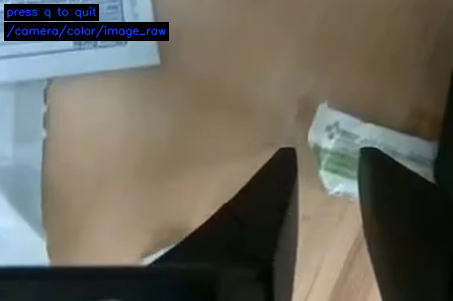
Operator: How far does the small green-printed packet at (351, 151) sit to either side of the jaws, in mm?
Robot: 5 millimetres to the right
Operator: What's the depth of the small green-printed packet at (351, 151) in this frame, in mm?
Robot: 123 millimetres
